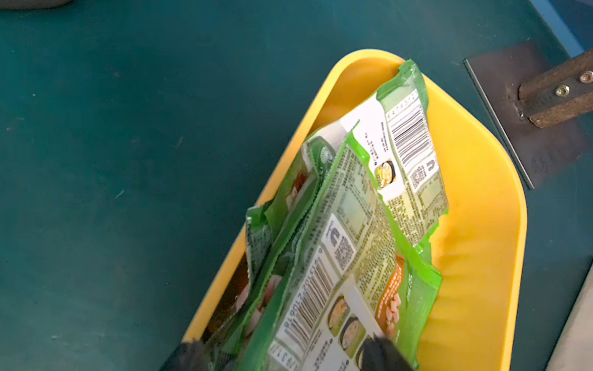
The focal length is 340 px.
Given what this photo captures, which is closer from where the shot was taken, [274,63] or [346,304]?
[346,304]

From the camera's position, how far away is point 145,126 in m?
0.217

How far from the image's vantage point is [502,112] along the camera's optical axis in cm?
38.3

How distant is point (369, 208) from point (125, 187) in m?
0.145

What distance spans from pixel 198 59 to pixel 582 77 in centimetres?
36.2

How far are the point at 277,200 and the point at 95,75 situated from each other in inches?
5.85

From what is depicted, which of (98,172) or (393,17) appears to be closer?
(98,172)

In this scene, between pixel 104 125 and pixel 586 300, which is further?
pixel 586 300

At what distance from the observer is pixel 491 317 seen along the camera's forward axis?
228mm

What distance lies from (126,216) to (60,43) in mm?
115

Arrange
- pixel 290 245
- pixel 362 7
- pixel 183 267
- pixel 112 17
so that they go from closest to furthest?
1. pixel 290 245
2. pixel 183 267
3. pixel 112 17
4. pixel 362 7

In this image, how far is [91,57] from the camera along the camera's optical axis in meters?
0.213

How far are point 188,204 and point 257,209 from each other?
0.077 meters

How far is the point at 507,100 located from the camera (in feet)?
1.292

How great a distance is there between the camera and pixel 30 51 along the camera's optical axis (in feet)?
0.648

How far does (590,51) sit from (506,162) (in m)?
0.187

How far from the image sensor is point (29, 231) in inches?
6.89

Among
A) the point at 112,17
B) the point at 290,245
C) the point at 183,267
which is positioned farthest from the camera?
the point at 112,17

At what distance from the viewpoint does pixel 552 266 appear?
0.352m

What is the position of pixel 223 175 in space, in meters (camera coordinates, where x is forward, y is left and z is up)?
(0.231, 0.051, 0.007)

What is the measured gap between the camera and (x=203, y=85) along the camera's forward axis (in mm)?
242

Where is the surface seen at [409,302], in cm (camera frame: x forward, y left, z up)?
(24.5, -7.7, -7.5)

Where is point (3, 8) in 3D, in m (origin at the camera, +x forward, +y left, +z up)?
(0.194, 0.181, 0.101)
